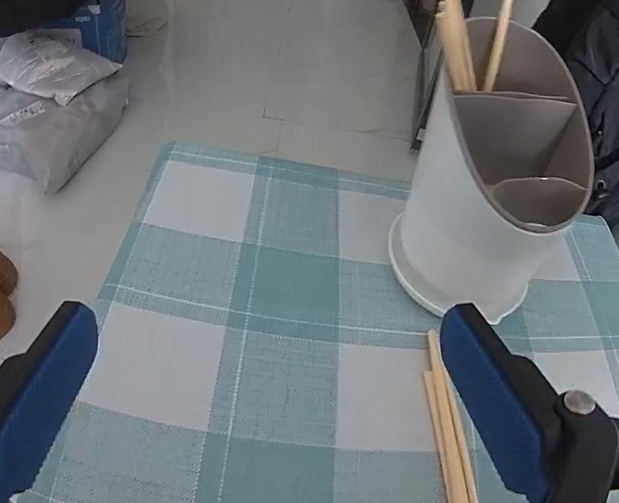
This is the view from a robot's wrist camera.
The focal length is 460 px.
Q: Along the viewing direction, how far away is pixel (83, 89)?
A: about 89.9 centimeters
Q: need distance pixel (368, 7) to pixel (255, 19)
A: about 60.4 centimeters
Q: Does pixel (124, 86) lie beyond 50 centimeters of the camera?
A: yes
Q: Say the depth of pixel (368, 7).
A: about 184.7 centimeters
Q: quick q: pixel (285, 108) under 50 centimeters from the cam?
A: no
